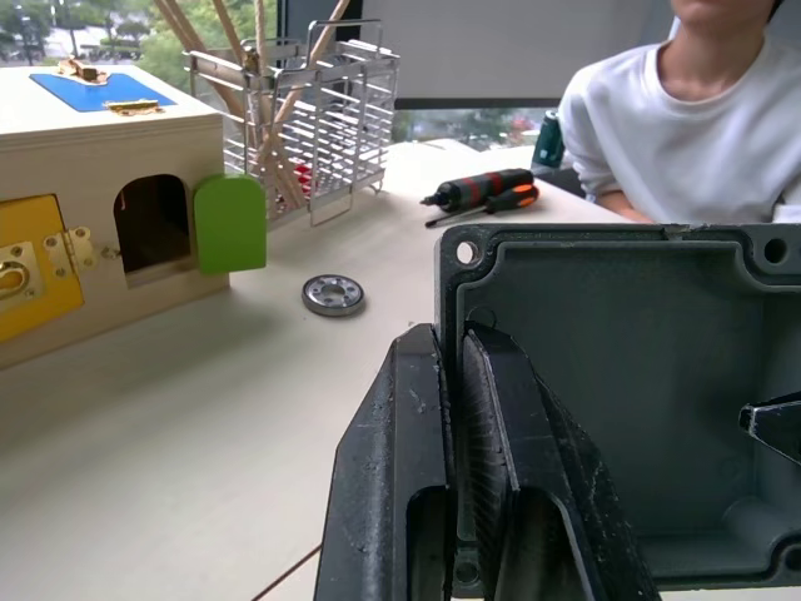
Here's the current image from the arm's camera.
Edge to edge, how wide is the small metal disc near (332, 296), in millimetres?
The small metal disc near (332, 296): about 48 millimetres.
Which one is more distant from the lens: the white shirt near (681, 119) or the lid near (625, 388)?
The white shirt lies farther out.
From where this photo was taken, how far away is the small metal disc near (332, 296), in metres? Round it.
The depth is 0.38 metres.
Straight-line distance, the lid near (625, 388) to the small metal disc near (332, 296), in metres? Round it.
About 0.30 metres, straight-line.
